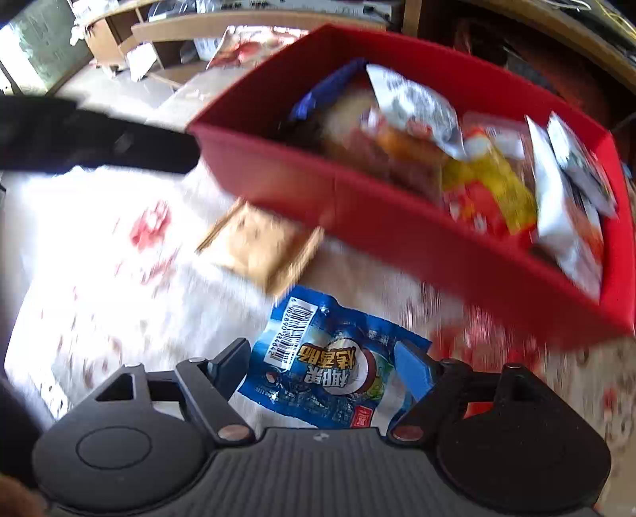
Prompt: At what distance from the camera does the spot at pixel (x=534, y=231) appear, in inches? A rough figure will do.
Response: 6 inches

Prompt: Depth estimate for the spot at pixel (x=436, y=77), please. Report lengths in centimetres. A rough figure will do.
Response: 20 centimetres

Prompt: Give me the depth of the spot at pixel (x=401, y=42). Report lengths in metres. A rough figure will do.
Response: 0.19 metres

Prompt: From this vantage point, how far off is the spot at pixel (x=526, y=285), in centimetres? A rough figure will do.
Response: 11 centimetres

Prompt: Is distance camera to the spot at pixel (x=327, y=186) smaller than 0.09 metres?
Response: no

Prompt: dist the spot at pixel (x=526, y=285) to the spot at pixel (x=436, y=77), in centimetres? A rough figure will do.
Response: 20 centimetres

